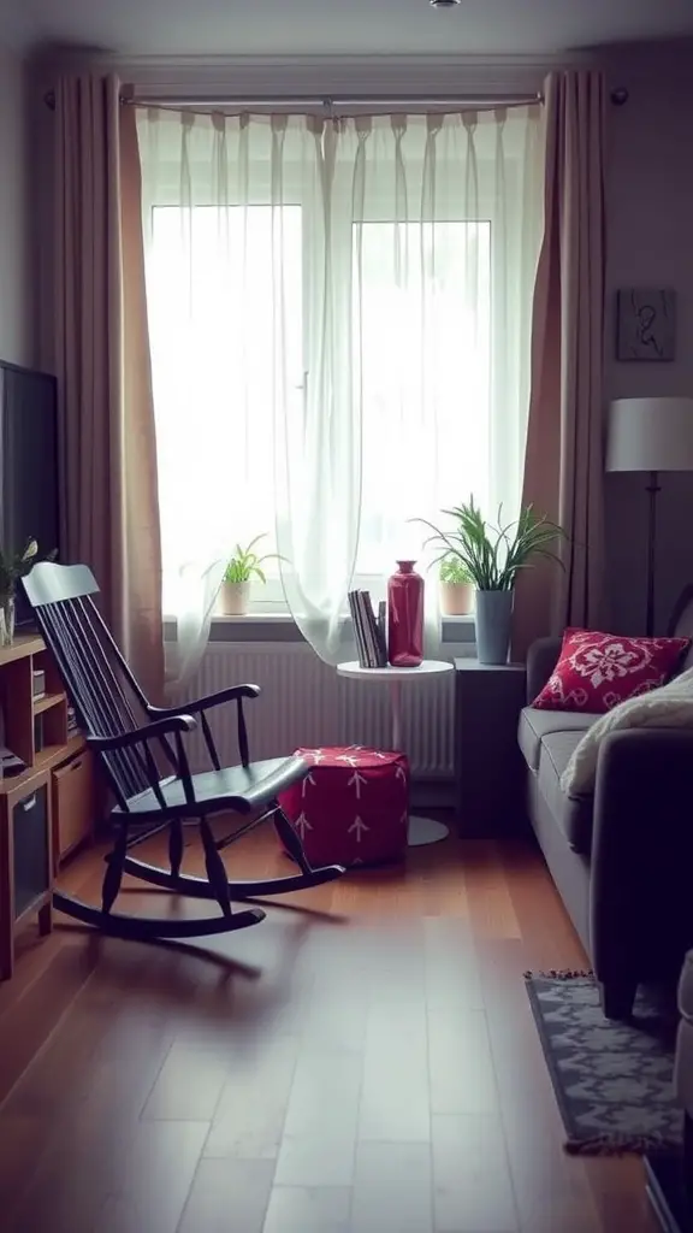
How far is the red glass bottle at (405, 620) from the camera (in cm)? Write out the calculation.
Edge pixels: (405, 560), (405, 667)
Real size: about 37.2 cm
Size in pixels = 667 - 560 = 107 px
Focal length: about 1270 px
Distance = focal length * real size / size in pixels = 1270 * 37.2 / 107 = 441.5 cm
